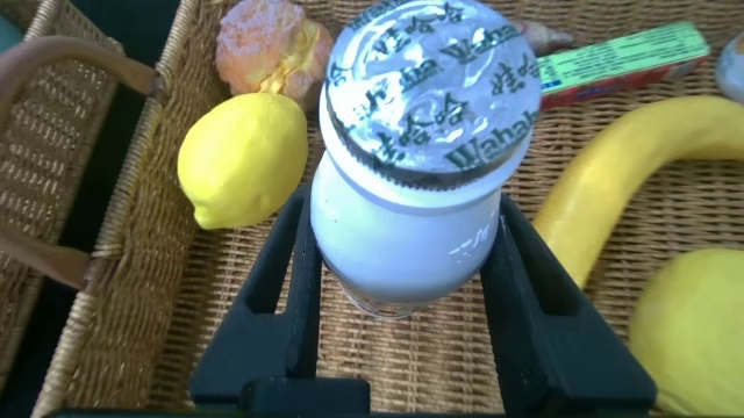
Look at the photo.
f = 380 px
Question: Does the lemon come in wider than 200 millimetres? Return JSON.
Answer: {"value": false}

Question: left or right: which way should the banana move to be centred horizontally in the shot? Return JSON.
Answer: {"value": "left"}

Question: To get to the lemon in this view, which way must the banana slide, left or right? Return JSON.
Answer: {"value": "left"}

